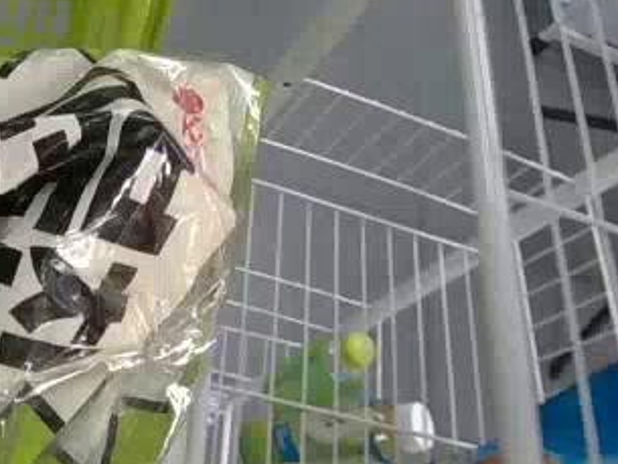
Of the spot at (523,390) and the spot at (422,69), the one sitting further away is the spot at (422,69).
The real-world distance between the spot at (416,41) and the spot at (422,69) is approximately 8 cm.
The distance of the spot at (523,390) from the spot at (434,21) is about 178 cm.
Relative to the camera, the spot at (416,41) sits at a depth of 187 cm.
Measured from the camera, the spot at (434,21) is 194 cm away.
